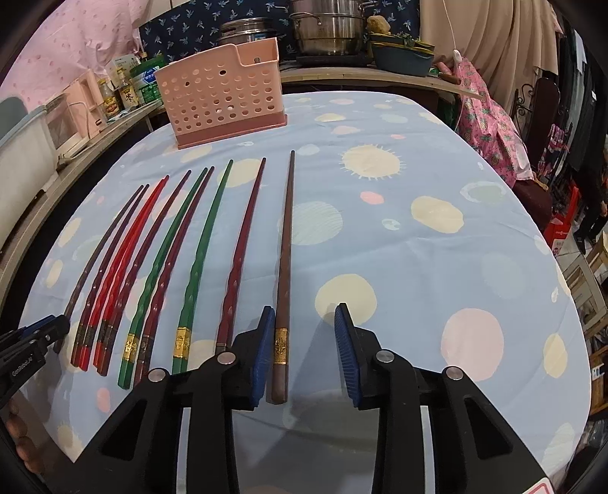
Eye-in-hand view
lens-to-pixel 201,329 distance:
12.9 centimeters
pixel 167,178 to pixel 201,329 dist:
22.0 centimeters
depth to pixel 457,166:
21.3 centimeters
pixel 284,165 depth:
23.1 centimeters
